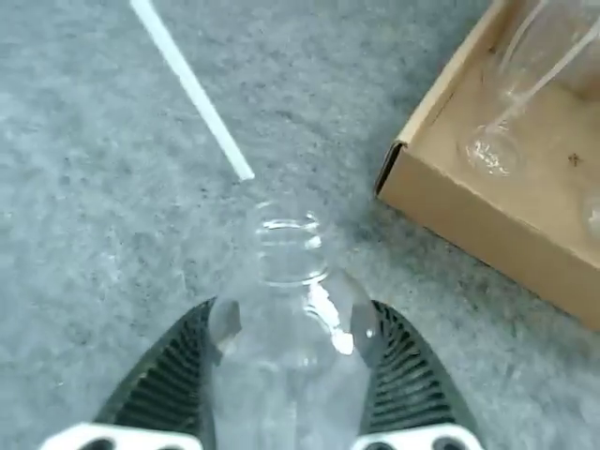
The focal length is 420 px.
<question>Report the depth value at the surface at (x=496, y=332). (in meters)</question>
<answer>0.181</answer>
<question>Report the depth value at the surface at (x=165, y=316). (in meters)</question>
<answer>0.167</answer>
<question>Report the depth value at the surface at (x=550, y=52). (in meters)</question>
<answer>0.245</answer>
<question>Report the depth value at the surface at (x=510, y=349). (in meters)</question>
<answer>0.179</answer>
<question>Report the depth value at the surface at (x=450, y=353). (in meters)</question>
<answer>0.174</answer>
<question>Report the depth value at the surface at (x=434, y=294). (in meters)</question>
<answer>0.186</answer>
